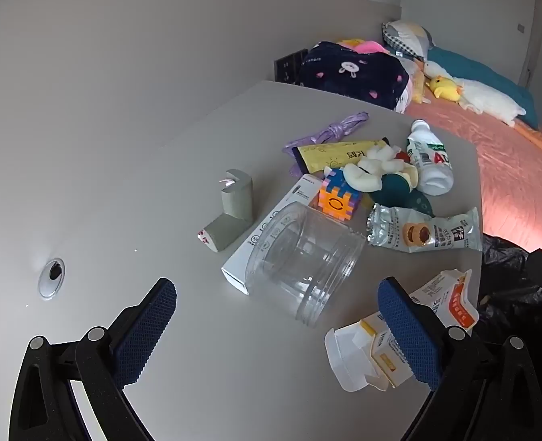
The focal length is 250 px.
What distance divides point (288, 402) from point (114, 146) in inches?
15.02

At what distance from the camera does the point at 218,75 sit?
41.1 cm

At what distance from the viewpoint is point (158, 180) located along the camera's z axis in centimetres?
33.0

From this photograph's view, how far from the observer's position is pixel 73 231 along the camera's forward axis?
11.17 inches

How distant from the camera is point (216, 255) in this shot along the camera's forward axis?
0.25 metres

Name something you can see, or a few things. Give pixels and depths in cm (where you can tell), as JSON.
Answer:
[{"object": "yellow packet", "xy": [337, 153], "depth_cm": 30.4}, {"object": "toy cube", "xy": [335, 200], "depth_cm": 25.0}, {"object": "clear plastic jar", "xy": [306, 259]}, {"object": "white box", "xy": [238, 264], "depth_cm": 21.2}, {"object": "purple ribbon", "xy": [333, 130], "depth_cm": 33.5}, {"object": "grey table", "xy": [205, 380], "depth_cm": 17.5}]

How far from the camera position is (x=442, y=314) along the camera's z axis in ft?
0.58

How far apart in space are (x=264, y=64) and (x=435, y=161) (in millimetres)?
441

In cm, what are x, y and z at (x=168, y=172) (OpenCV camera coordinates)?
(-15.0, -6.9, 33.9)

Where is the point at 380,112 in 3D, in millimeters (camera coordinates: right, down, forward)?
(207, -204, 408)

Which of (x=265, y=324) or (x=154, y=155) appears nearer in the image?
(x=265, y=324)

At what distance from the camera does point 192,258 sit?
9.85 inches

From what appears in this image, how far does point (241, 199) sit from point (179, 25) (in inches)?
12.37

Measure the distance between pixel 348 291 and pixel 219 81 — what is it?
1.403 ft

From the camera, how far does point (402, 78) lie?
49.3 cm

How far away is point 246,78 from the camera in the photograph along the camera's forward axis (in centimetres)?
47.8

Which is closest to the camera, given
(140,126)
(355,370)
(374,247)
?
(355,370)

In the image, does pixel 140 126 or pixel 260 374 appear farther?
pixel 140 126
